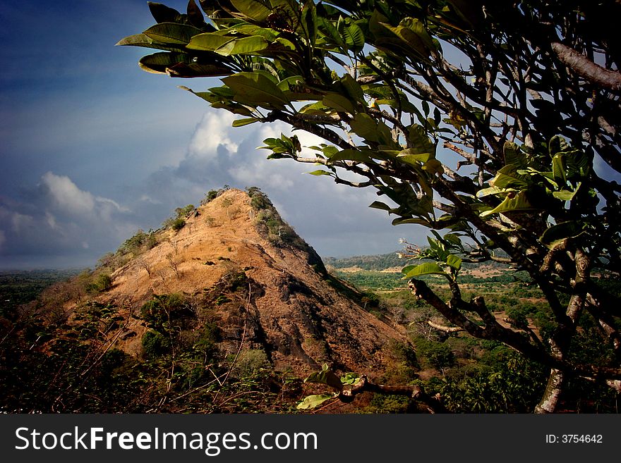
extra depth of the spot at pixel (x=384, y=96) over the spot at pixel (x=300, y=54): 196 mm.
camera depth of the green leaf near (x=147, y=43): 1105 mm.
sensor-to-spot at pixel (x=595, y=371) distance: 1135 mm.
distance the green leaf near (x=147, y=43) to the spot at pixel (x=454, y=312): 1174 mm.
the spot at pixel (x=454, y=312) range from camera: 1101 mm.
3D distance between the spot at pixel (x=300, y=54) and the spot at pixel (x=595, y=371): 1254 mm.
